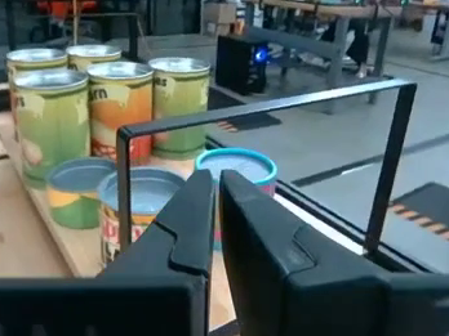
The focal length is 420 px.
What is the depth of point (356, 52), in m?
4.03
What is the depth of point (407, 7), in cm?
365.0
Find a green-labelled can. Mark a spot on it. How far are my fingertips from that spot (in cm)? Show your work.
Where the fingertips would meet: pixel (224, 194), depth ≈ 10.9 cm
Green-labelled can: pixel (90, 53), depth ≈ 49.6 cm
Ahead = object depth − fingertip depth = 49.6 − 10.9 = 38.7 cm
Right of the fingertips ≈ -12.0 cm
Down from the fingertips ≈ -10.1 cm
Straight-line distance = √(ahead² + right² + down²) = √(38.7² + (-12.0)² + (-10.1)²) = 41.8 cm
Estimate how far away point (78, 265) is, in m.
0.29
